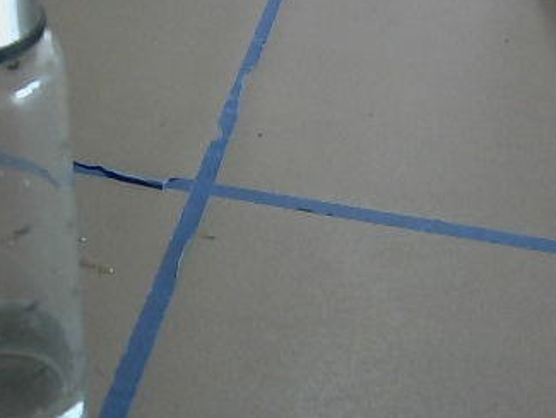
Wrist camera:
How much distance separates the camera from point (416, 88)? I'd estimate 509 mm.
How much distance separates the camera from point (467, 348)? I'd estimate 326 mm.
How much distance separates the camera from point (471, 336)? I'd estimate 332 mm.
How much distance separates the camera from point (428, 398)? I'd estimate 303 mm.
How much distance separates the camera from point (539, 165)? I'd estimate 448 mm.
